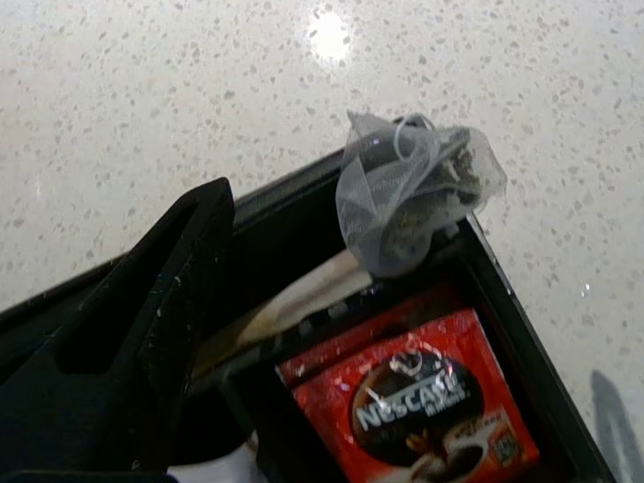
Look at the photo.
What is the depth value of the surface at (128, 95) (millimetres)? Number only. 294
The surface at (27, 196) is how far from the surface at (454, 439) (millimetres)? Number only. 229
depth of the surface at (346, 454)
(in millimetres) Number only. 183
